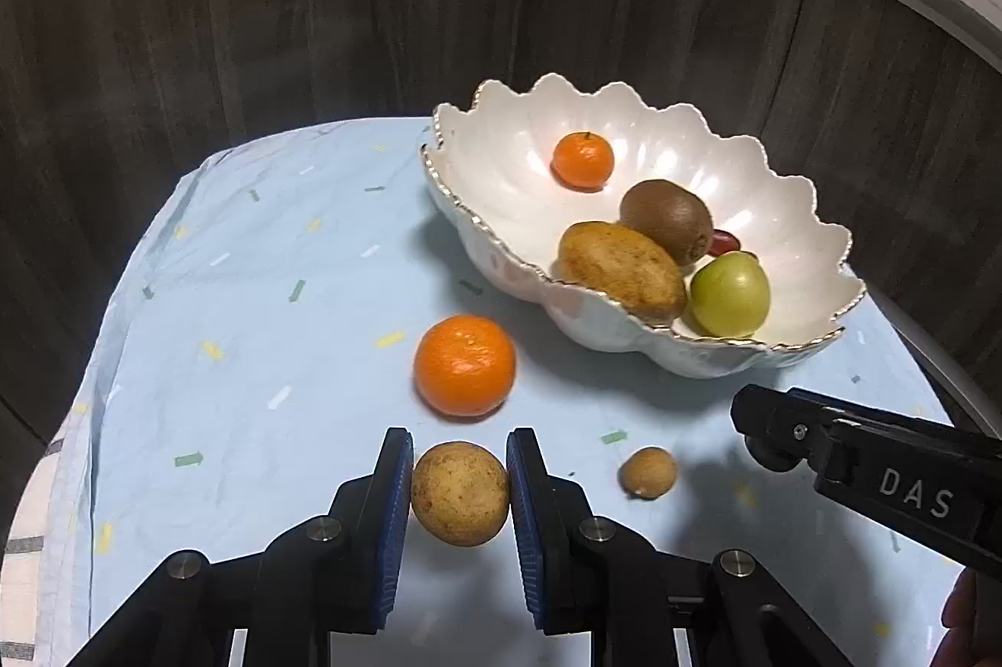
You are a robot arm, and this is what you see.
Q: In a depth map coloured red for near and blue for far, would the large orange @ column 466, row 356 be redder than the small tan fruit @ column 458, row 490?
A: No.
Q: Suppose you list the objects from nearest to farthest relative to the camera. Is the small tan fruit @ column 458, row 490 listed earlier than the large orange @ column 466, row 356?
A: Yes.
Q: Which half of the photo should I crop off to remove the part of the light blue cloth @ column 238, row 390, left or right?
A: Left.
